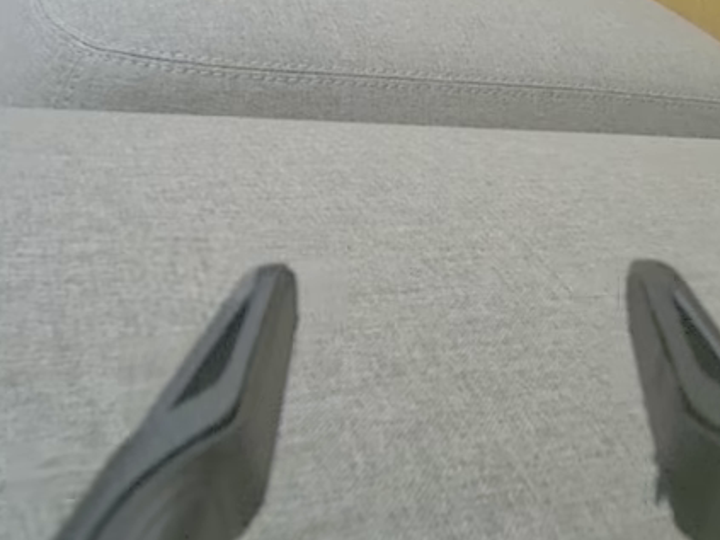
- What's the z-distance of the point at (79, 460) from the camera? Measure in centimeters. Use a full sentence.
- The camera's distance to the point at (79, 460) comes out to 14 centimetres.
- In terms of depth, which comes first from the camera: the point at (686, 113) or the point at (104, 297)? Use a full sentence.
- From the camera's viewpoint, the closer of the point at (686, 113) and the point at (104, 297) is the point at (104, 297).
- Which lies at the greater depth: the point at (342, 336) or the point at (60, 452)? Use a full sentence.
- Of the point at (342, 336) and the point at (60, 452), the one farther from the camera is the point at (342, 336).
- Tell me: the point at (441, 91) or the point at (416, 436), which is nearer the camera? Use a full sentence.
- For the point at (441, 91) versus the point at (416, 436), closer to the camera is the point at (416, 436).
